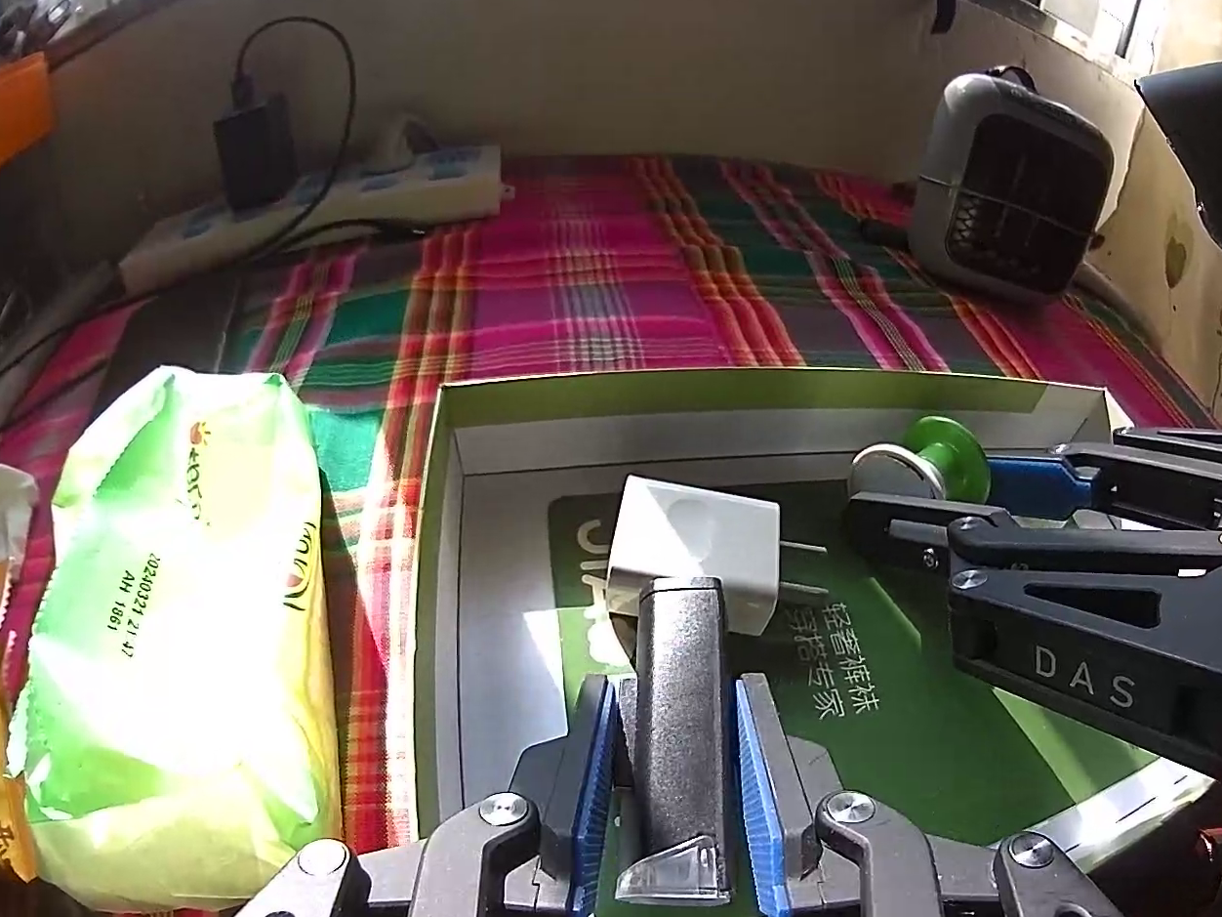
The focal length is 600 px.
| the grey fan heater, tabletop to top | 13 centimetres |
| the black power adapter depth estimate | 23 centimetres |
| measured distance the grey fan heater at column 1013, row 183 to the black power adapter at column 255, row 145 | 43 centimetres |
